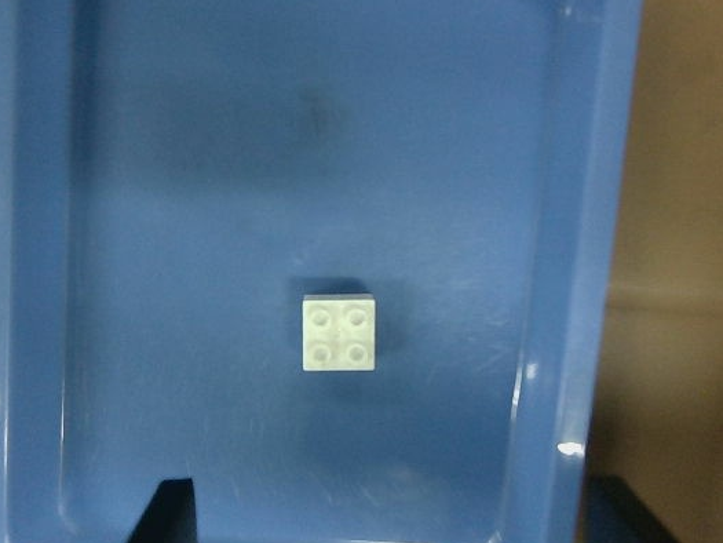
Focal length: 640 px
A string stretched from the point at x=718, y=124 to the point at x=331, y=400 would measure 22 cm.
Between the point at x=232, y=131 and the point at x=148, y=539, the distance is 21 cm.
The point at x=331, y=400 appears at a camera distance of 31 cm.
